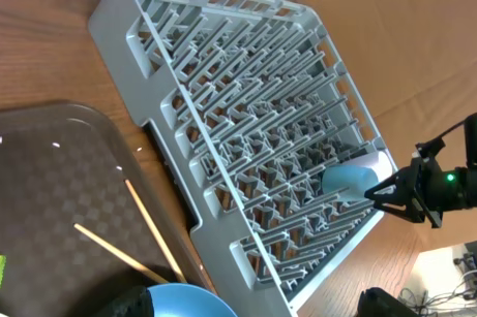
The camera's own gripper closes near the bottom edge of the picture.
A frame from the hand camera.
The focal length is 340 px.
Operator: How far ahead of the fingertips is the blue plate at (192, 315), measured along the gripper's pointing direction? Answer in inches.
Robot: Estimated 7.9 in.
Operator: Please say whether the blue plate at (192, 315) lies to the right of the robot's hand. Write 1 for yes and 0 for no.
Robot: 0
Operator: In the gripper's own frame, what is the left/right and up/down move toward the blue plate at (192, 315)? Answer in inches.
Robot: Shift 2.9 in to the left and 8.7 in down.
